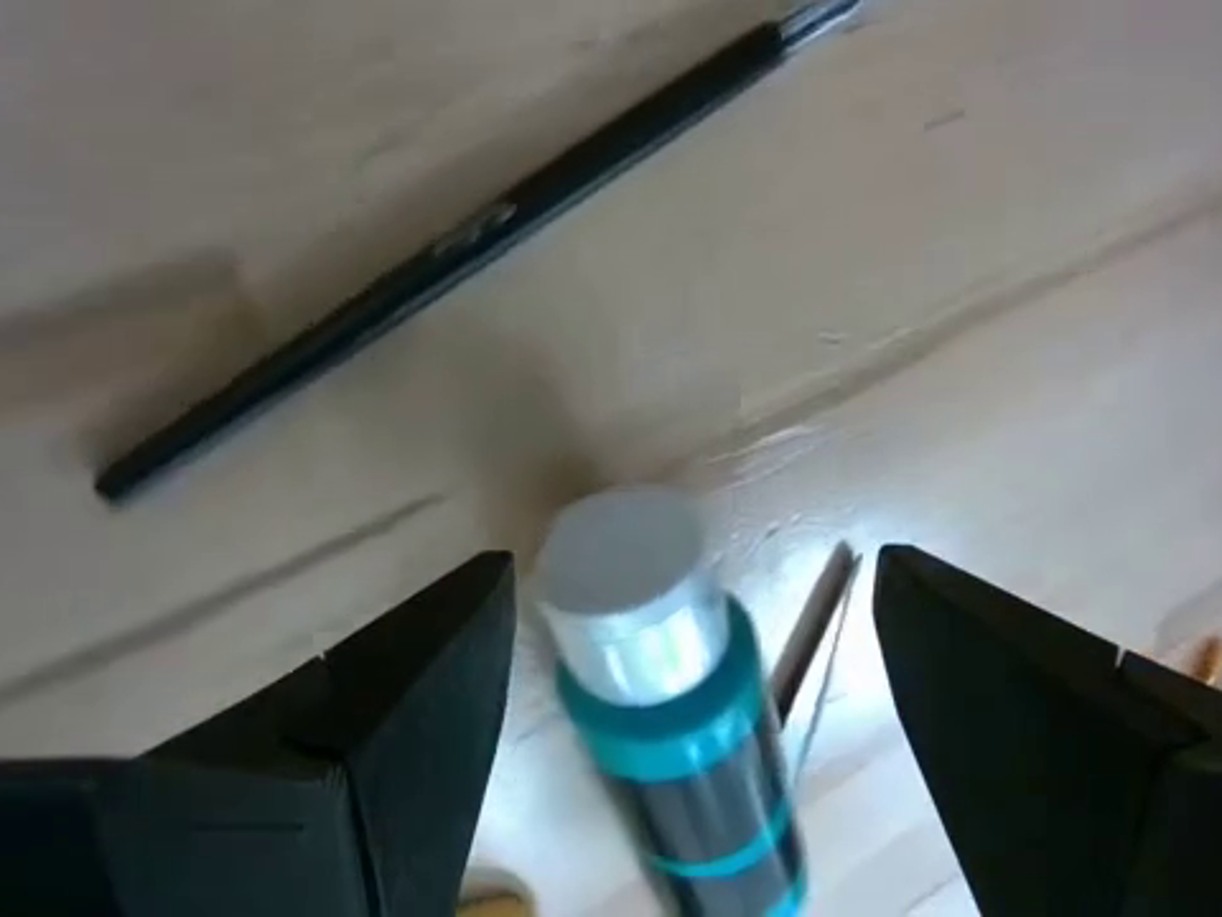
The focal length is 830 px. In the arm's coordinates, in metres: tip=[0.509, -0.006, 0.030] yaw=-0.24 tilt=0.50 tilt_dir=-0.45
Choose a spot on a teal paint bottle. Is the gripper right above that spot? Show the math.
Teal paint bottle: pixel (658, 676)
Where the gripper would land: (681, 559)
Error right in the picture ~ -0.006 m
Error up in the picture ~ -0.015 m
Picture right, in the arm's axes = (cos(yaw), sin(yaw)) = (cos(-0.24), sin(-0.24)) = (0.971, -0.238)
Picture up, in the arm's axes = (-sin(yaw), cos(yaw)) = (0.238, 0.971)
Move = error right * picture right + error up * picture up = -0.006 * (0.971, -0.238) + (-0.015) * (0.238, 0.971) = (-0.009, -0.013) m
Goal = tip + move = (0.509, -0.006) + (-0.009, -0.013) = (0.500, -0.019) m
Length of the move = sqrt((-0.009)**2 + (-0.013)**2) = 0.016 m
Lined up (within 0.02 m)? 0.016 < 0.02, so yes
